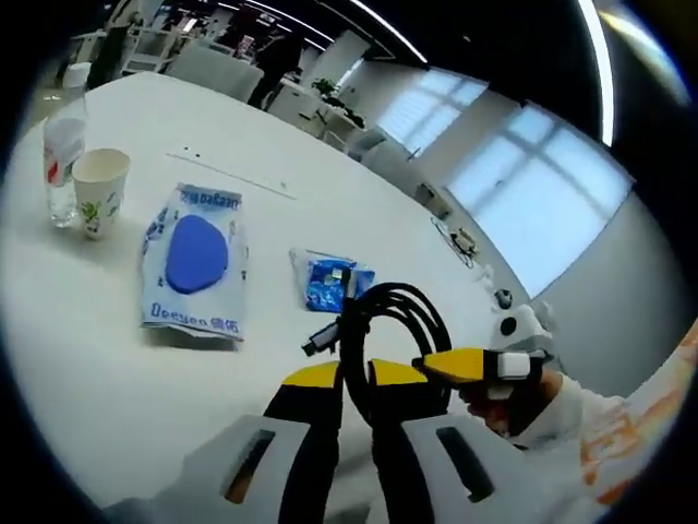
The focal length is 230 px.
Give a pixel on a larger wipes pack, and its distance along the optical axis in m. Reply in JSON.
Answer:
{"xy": [194, 262], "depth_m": 0.203}

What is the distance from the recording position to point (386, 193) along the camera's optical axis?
3.303 feet

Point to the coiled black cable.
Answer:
(384, 326)

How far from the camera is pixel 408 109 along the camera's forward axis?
335.0cm

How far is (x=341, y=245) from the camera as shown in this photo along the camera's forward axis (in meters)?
0.453

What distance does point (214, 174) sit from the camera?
0.328 metres

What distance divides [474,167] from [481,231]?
83.4 centimetres

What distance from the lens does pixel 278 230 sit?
35.3 cm

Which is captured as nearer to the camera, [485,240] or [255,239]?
[255,239]

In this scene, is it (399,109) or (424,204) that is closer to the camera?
(424,204)

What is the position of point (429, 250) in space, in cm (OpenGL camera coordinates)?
(28.2, 3.4, -85.8)

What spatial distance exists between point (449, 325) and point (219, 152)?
2.213 ft

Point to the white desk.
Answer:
(99, 371)

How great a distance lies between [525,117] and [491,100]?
0.612m

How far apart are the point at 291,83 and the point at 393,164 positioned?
2.340 metres

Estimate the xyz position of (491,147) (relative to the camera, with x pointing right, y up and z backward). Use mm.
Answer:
(1635, 1342, -2194)

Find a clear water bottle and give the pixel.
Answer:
[64, 153]

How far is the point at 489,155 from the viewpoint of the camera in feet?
7.268

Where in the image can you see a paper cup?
(100,191)

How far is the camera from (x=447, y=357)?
0.146 meters

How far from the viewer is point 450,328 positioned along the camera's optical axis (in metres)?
0.538

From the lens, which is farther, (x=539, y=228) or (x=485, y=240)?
(x=485, y=240)

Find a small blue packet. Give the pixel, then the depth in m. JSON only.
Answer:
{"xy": [331, 282], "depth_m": 0.337}
